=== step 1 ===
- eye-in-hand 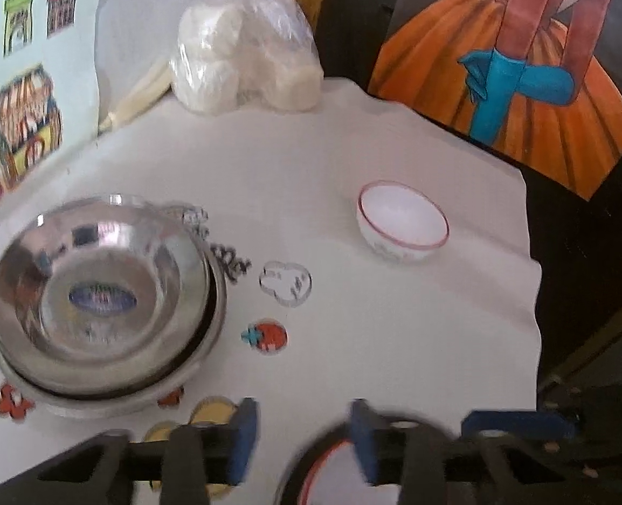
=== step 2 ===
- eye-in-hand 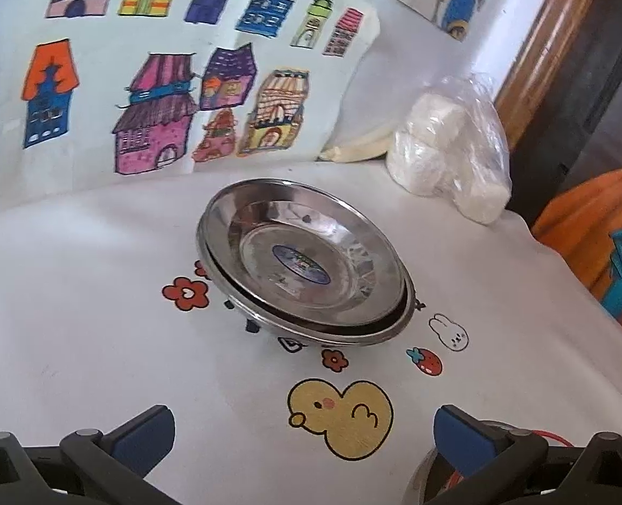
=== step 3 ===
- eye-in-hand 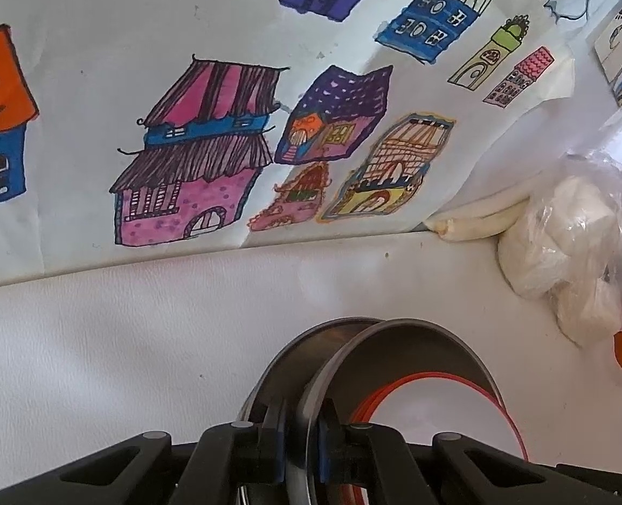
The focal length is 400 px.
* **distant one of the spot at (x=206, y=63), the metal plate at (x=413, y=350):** metal plate at (x=413, y=350)
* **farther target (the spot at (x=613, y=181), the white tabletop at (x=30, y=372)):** spot at (x=613, y=181)
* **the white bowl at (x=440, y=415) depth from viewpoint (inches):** 6
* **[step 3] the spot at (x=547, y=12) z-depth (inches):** 7
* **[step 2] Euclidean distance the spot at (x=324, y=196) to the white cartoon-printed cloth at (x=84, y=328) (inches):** 9
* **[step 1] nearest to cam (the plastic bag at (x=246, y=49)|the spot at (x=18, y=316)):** spot at (x=18, y=316)
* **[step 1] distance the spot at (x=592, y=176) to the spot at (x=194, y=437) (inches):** 40
